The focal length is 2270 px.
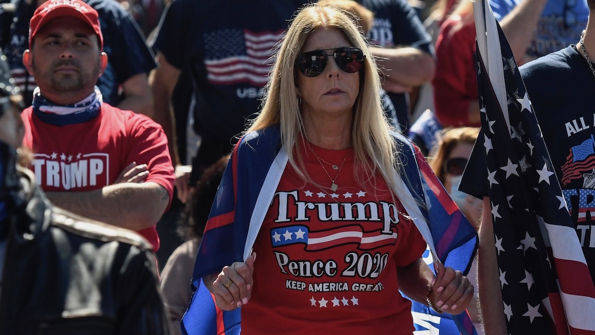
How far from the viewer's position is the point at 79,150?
8.68 metres

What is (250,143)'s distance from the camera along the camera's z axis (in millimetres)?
7798

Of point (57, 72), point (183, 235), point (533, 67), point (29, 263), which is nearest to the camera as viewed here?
point (29, 263)

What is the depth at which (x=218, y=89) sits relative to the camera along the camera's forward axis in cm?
1187

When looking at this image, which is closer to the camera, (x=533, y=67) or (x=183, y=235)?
(x=533, y=67)

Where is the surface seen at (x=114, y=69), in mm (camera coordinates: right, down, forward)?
(-884, -477, 11016)

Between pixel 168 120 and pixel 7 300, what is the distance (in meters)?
8.18

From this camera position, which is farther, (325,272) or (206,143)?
(206,143)

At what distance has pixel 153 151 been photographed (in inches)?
352

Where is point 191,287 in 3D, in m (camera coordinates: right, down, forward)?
(-0.37, 0.42, 7.97)

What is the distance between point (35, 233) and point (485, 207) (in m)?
3.03

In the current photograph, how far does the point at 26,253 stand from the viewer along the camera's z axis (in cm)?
441

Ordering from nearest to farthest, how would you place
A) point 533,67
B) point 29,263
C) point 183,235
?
point 29,263
point 533,67
point 183,235

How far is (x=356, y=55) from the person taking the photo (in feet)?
26.0

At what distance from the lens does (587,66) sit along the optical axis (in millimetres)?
7000

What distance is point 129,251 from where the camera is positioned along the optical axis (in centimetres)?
456

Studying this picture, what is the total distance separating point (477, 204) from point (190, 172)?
1.49 metres

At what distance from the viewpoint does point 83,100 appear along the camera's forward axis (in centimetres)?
885

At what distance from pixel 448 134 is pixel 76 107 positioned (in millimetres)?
3203

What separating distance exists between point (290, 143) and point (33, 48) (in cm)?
173

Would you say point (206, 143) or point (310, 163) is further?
point (206, 143)

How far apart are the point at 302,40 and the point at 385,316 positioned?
3.55 feet

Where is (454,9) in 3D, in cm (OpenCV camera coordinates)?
(103, -103, 1487)
